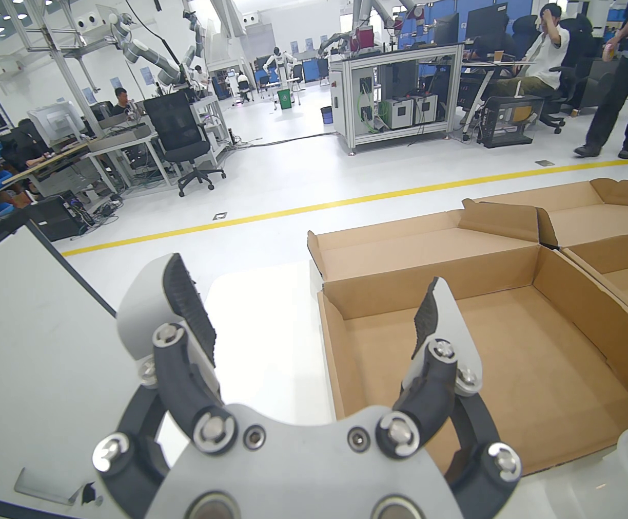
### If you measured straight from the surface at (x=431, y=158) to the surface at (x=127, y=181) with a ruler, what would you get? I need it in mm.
4010

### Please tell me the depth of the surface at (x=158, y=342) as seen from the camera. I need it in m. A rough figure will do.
0.08

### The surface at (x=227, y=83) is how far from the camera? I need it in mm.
5665

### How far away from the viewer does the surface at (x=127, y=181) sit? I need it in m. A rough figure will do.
3.40

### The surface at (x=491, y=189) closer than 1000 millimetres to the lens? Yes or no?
No.

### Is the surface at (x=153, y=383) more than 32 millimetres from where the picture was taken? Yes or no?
Yes.

